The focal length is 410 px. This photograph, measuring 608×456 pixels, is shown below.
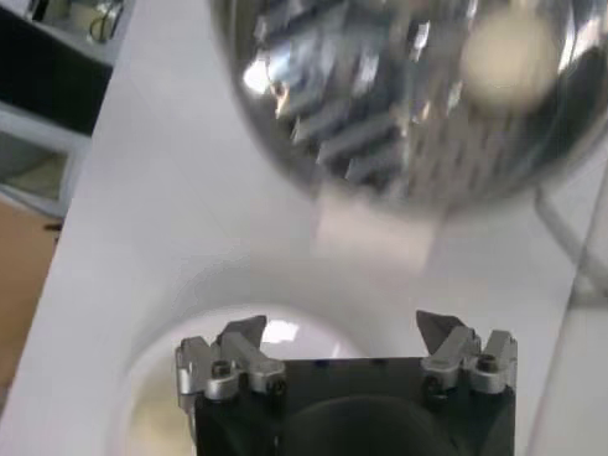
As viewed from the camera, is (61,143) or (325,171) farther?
(61,143)

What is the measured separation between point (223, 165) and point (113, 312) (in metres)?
0.206

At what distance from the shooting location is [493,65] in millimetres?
292

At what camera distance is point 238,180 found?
471 millimetres

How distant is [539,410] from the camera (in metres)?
0.466

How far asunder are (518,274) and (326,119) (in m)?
0.313

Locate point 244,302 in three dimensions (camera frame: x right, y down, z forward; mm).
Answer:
(-67, 85, 469)

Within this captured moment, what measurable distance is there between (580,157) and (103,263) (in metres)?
0.466

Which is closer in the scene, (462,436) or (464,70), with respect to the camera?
(462,436)

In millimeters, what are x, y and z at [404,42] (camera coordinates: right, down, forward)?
(81, -149, 325)

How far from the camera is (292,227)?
18.52 inches

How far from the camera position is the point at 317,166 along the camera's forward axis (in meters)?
0.321

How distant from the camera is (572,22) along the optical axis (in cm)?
29.3

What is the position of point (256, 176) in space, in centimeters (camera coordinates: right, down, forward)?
(-5.3, -5.8, 47.1)

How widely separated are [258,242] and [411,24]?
27.0cm

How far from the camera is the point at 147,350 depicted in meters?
0.467

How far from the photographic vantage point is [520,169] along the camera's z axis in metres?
0.304

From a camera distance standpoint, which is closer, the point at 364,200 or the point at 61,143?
the point at 364,200

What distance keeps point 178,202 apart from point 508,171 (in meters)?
0.341

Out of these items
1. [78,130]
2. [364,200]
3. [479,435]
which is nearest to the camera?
[479,435]

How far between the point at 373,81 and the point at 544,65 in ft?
0.408

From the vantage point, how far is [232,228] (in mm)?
470

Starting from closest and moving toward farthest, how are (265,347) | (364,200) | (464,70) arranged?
(364,200) < (464,70) < (265,347)
